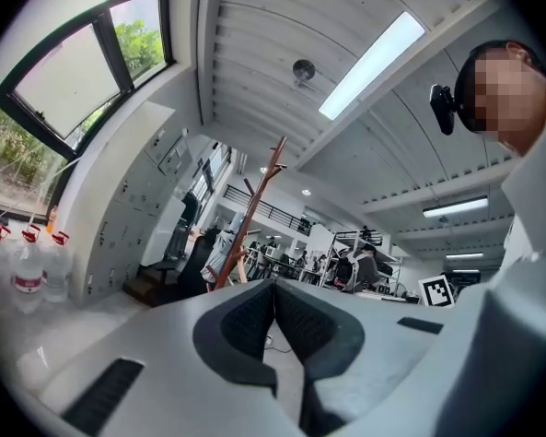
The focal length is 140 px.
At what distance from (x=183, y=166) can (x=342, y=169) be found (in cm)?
255.4

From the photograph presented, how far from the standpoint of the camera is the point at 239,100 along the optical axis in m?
1.66

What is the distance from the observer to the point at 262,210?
549.5 cm

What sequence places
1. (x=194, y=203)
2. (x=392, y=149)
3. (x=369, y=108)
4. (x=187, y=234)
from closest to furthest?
(x=369, y=108)
(x=392, y=149)
(x=187, y=234)
(x=194, y=203)

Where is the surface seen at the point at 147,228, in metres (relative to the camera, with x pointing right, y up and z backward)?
(-1.470, -0.127, -1.315)

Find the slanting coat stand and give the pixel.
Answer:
[254, 204]

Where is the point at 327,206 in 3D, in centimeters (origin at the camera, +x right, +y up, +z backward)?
(201.2, 41.9, -494.4)

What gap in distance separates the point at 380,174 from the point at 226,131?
2919mm

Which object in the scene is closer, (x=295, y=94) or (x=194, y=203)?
(x=295, y=94)

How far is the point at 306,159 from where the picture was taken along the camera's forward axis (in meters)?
2.17

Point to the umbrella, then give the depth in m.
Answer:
(222, 252), 0.547 m

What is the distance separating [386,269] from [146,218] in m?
4.48

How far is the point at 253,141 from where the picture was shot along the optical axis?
93.27 inches

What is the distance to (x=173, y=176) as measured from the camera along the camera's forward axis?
1431mm

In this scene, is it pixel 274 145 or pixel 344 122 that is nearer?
pixel 344 122

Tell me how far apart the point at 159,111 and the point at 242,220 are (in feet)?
4.32

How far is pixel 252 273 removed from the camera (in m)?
3.76

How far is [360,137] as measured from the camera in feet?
5.16

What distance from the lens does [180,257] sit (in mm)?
2781
